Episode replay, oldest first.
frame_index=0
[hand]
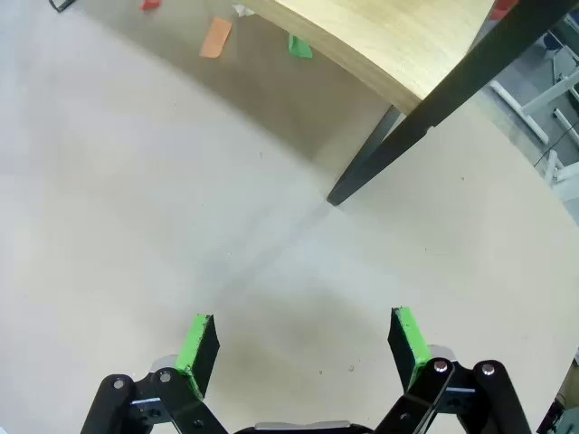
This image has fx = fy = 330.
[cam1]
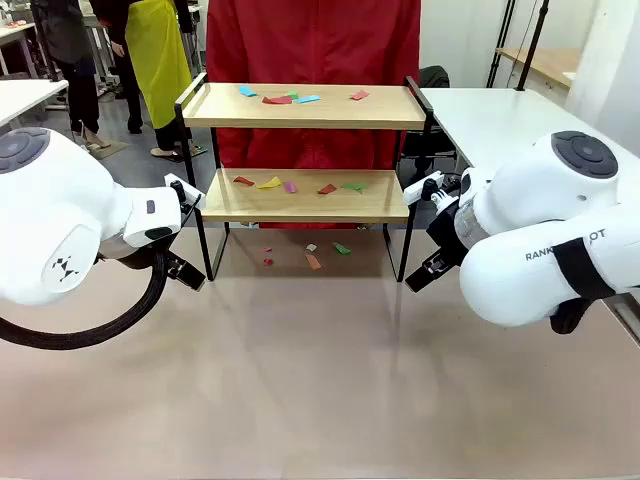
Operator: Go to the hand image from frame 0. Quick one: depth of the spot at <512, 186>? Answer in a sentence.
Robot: The range from the camera to the spot at <512, 186> is 30.1 cm.
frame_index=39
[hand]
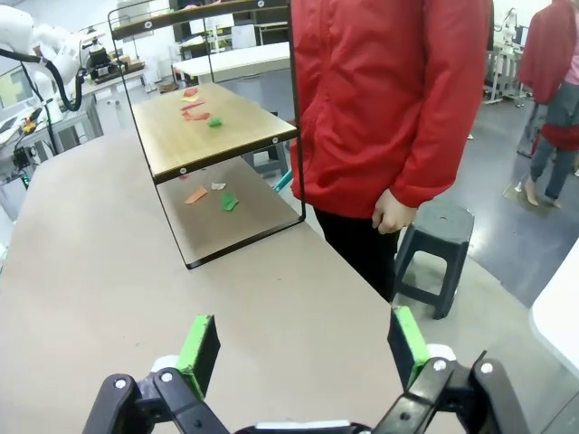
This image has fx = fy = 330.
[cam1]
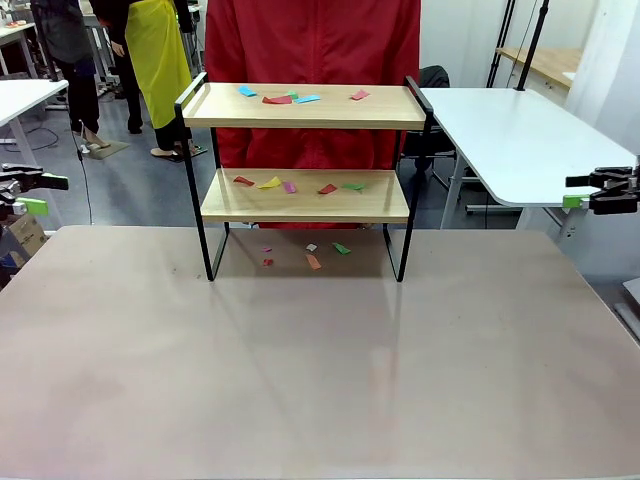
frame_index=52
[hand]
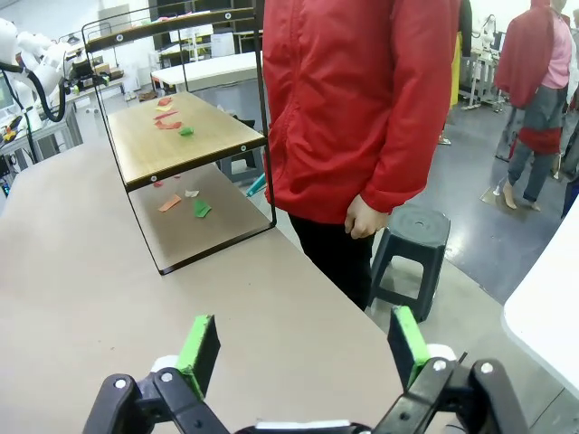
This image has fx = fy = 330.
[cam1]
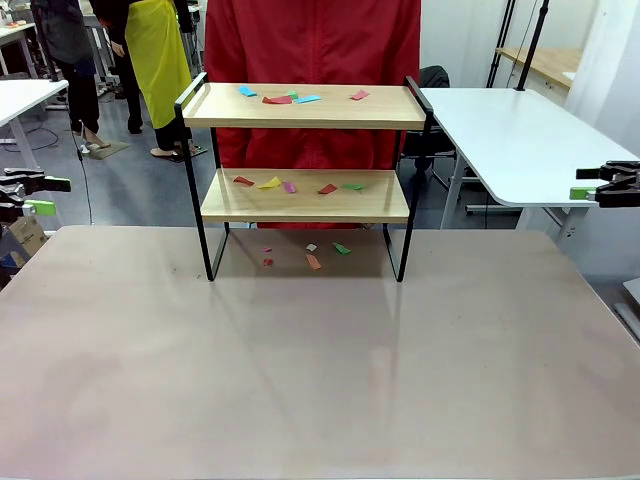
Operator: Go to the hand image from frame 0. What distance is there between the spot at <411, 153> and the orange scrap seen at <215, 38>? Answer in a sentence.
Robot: As the crow flies, the spot at <411, 153> to the orange scrap seen at <215, 38> is 22.2 cm.
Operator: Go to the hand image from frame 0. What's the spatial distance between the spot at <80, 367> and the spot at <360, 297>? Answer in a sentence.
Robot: Taking depth into account, the spot at <80, 367> and the spot at <360, 297> are 24.9 cm apart.
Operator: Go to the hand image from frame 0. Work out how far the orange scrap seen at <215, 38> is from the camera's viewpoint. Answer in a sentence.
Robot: The camera sees the orange scrap seen at <215, 38> at a depth of 28.1 cm.
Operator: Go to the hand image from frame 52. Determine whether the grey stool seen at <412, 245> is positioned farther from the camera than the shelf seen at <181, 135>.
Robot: Yes.
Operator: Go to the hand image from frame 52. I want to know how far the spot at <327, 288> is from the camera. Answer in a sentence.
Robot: The spot at <327, 288> appears at a camera distance of 43.9 cm.
